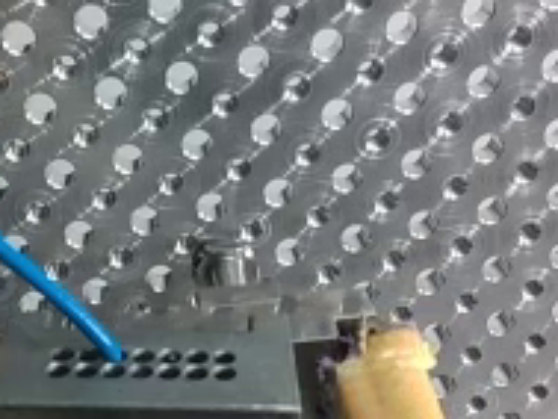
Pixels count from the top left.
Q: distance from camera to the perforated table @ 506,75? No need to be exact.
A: I'd estimate 25 cm.
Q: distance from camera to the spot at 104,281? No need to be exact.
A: I'd estimate 26 cm.
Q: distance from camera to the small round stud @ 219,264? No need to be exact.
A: I'd estimate 25 cm.
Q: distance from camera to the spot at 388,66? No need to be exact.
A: I'd estimate 25 cm.
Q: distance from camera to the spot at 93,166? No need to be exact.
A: I'd estimate 25 cm.
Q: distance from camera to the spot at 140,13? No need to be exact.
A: I'd estimate 23 cm.
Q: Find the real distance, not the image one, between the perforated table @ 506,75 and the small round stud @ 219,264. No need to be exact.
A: Approximately 9 cm.
